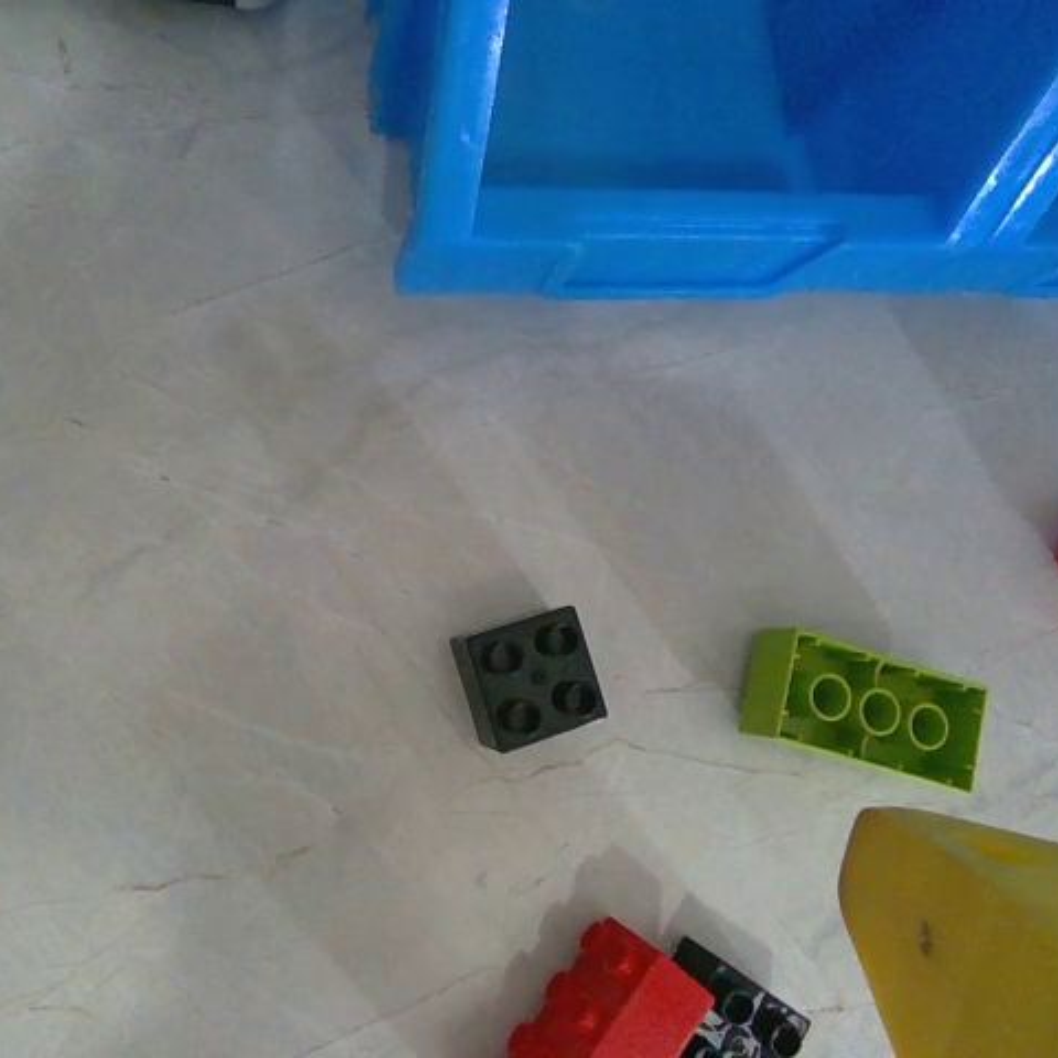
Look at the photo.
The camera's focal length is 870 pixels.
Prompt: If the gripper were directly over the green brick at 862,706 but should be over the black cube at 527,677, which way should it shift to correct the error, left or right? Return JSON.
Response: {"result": "left"}

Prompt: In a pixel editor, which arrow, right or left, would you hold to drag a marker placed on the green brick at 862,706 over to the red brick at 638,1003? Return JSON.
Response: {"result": "left"}

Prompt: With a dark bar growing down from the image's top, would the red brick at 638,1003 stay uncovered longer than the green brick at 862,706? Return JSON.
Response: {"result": "yes"}

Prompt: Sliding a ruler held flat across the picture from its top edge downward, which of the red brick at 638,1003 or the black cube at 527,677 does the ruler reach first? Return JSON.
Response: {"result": "the black cube"}

